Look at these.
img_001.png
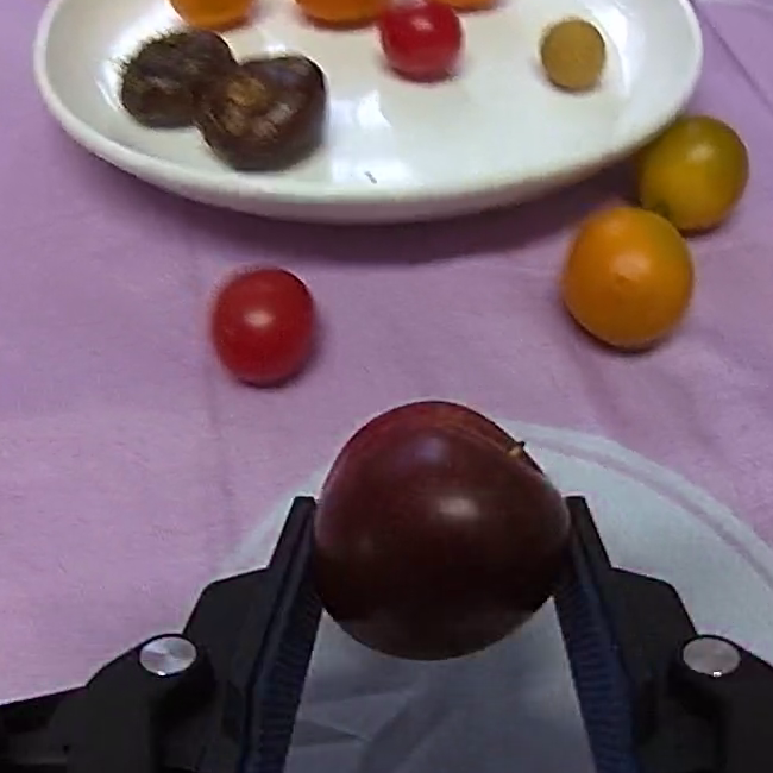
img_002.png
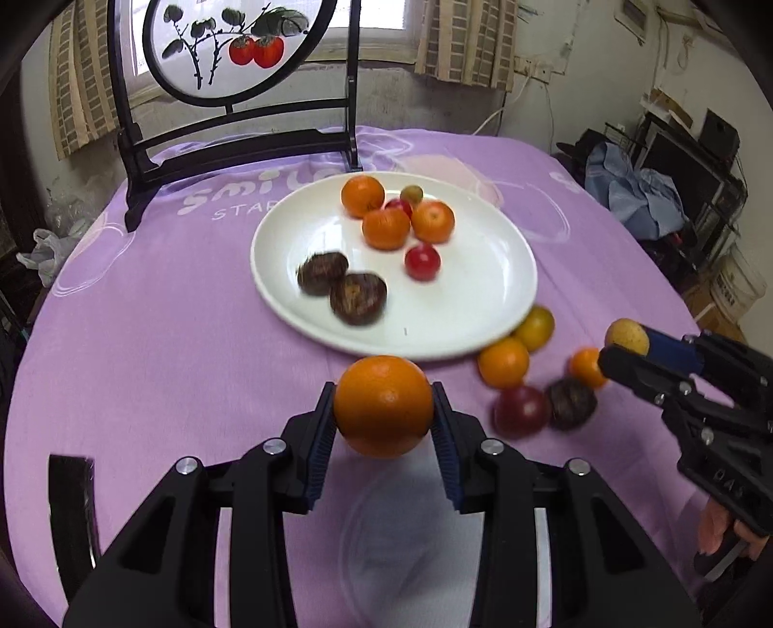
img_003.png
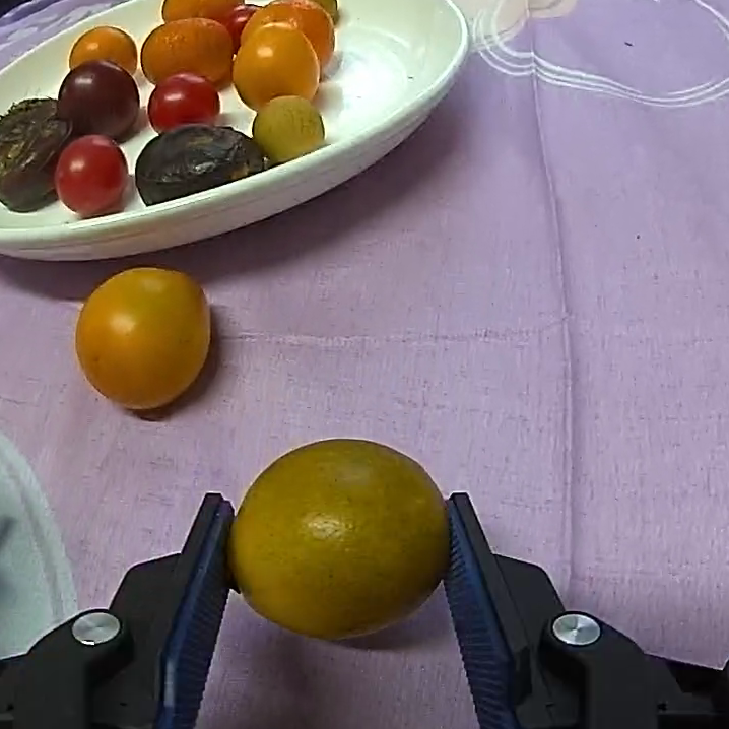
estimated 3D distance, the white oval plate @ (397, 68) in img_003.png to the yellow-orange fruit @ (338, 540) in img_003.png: 23.0 cm
